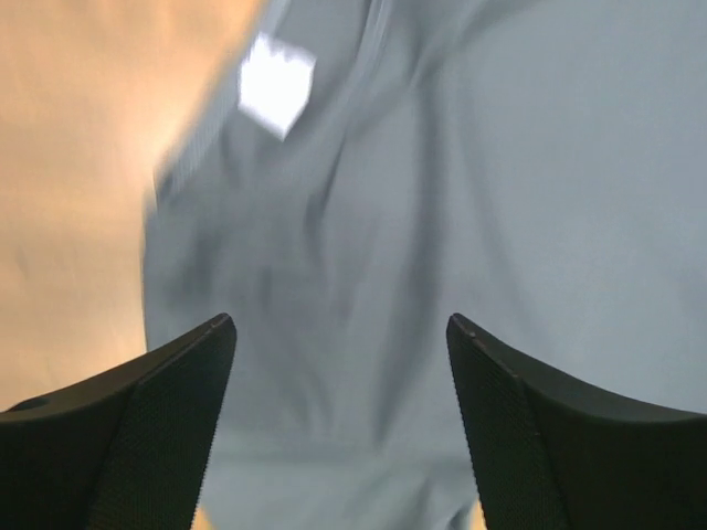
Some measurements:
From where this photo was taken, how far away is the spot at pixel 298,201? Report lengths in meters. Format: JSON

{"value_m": 0.222}

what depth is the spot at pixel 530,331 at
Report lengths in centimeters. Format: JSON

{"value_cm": 25.2}

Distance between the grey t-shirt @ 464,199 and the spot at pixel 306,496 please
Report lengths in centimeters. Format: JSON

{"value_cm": 18.9}

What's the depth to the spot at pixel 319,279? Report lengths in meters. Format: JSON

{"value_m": 0.229}

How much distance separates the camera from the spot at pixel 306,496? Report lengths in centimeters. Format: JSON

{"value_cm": 24.6}

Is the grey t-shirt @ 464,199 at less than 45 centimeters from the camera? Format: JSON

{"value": true}

